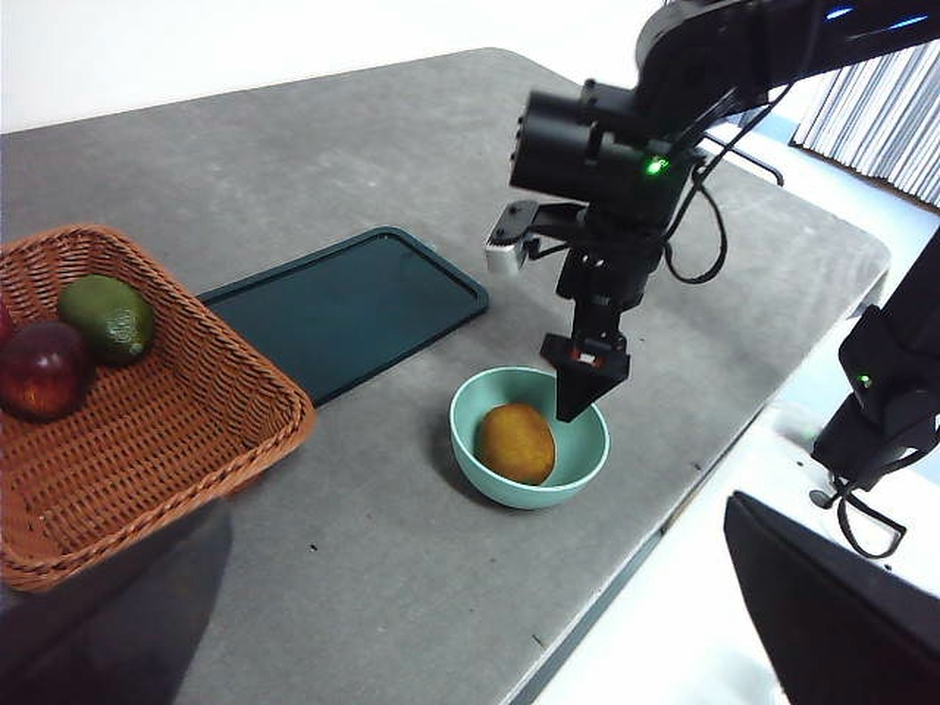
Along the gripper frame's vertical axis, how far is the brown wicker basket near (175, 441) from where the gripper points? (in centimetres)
Shift 15.3 cm down.
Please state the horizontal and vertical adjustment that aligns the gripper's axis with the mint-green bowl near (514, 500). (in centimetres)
It's 2.3 cm right and 19.0 cm down in the gripper's frame.
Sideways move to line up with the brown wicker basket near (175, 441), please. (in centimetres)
Roughly 21.7 cm left.
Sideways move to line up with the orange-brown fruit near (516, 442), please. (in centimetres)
Roughly 2.5 cm right.
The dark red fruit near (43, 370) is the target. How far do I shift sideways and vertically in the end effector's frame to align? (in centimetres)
The in-plane displacement from the gripper axis to the dark red fruit near (43, 370) amounts to 28.6 cm left and 9.2 cm down.
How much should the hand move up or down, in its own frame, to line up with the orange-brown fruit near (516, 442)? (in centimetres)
It's 16.0 cm down in the gripper's frame.
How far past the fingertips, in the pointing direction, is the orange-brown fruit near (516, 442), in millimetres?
Estimated 328 mm.
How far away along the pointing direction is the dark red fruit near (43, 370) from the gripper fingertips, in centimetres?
29.9 cm ahead.
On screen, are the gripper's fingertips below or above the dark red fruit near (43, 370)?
The gripper's fingertips appear below the dark red fruit near (43, 370) in the picture.
